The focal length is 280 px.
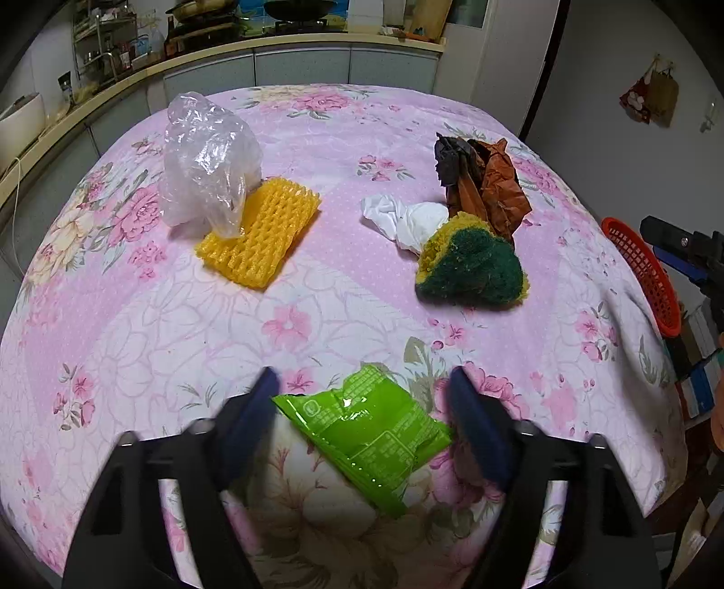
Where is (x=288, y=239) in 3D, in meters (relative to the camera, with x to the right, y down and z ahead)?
(-0.041, -0.035, 0.153)

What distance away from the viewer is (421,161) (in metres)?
0.237

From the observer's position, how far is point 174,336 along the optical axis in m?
0.123

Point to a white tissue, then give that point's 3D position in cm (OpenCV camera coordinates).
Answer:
[407, 222], at (2.9, -4.8, 16.5)

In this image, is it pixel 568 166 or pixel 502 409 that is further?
pixel 568 166

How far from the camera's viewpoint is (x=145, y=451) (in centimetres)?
5.6

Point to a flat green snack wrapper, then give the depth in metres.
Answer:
[367,426], 0.090 metres

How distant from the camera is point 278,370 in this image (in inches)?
4.77

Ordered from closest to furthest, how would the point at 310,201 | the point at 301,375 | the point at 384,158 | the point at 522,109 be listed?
the point at 301,375
the point at 310,201
the point at 384,158
the point at 522,109

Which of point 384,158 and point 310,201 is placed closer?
point 310,201

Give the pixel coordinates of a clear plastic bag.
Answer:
[204,168]

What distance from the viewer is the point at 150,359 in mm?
113

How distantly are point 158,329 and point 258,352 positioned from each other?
0.063m

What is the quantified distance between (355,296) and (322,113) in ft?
0.888

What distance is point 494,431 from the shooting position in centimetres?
7.4

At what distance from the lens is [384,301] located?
0.148 m

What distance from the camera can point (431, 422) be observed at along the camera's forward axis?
97 mm

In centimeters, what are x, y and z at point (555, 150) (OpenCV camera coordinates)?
(159.9, -123.6, 161.9)

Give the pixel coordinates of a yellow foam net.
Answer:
(260, 231)

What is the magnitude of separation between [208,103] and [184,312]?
118 mm

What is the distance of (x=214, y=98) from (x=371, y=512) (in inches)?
20.18
